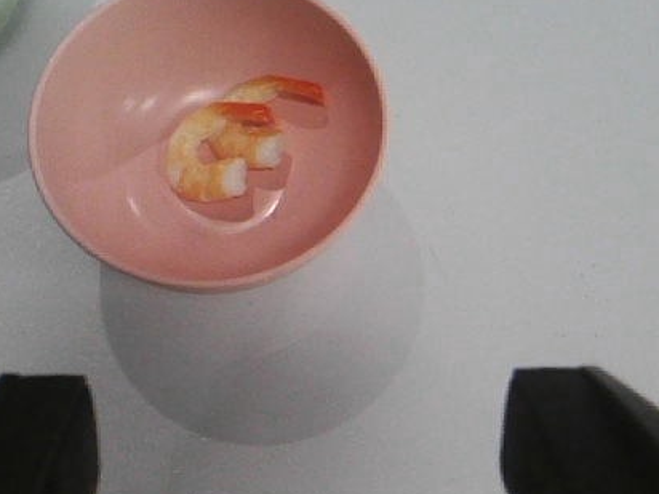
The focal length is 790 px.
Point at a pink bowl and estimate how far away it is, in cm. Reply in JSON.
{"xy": [162, 50], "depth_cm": 33.4}
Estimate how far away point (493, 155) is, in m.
0.352
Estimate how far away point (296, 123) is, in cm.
33.9
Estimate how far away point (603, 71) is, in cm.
36.9
